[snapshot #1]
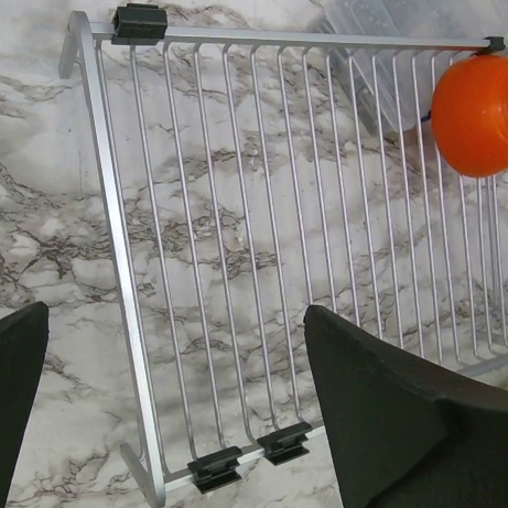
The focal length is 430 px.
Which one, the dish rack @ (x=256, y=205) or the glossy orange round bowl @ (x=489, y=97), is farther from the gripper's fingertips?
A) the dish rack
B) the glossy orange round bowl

B

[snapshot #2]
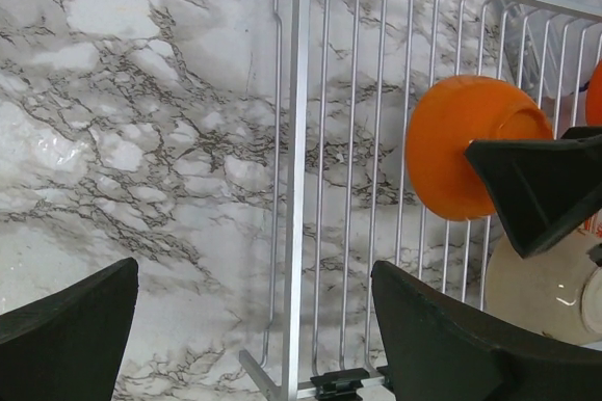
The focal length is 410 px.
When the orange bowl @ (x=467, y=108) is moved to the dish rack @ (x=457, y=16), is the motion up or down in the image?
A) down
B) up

B

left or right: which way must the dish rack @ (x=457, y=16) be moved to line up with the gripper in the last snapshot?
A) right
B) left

B

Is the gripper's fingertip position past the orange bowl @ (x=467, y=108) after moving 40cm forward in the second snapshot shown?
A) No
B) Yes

B

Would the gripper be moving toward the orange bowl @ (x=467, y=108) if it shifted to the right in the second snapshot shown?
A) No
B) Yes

B

